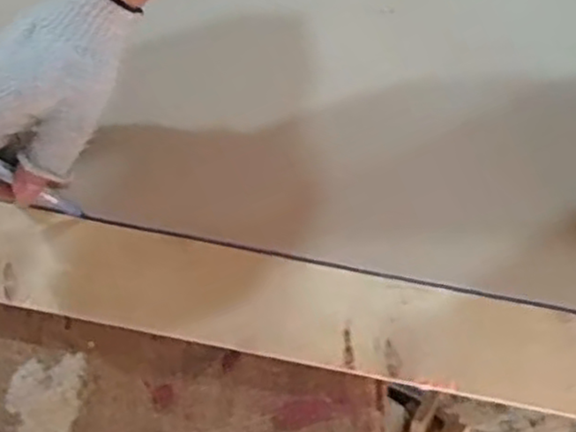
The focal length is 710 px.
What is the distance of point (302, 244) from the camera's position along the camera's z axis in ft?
1.564

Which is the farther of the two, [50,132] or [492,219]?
[492,219]

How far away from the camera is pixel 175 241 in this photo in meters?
0.477

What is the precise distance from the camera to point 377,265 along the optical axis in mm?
475

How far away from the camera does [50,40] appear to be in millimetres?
397

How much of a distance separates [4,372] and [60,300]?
0.065m

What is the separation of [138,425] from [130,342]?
54 millimetres

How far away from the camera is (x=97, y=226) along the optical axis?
47.7 cm

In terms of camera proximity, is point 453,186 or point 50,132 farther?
point 453,186

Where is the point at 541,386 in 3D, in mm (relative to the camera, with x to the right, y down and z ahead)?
(164, 110, 465)

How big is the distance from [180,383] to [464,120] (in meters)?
0.267

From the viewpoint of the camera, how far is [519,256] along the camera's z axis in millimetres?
479

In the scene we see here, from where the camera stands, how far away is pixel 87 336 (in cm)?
48.5

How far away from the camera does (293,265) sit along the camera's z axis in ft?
1.555

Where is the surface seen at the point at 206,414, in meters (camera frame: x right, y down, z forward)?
(-0.054, 0.133, 0.477)

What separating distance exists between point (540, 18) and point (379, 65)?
0.124m

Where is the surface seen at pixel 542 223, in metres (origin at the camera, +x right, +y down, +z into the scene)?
(0.172, 0.005, 0.484)

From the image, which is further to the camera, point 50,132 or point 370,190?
point 370,190

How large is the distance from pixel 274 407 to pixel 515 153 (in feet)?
0.788

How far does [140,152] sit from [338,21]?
0.570 feet

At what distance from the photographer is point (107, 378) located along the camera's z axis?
0.480 meters
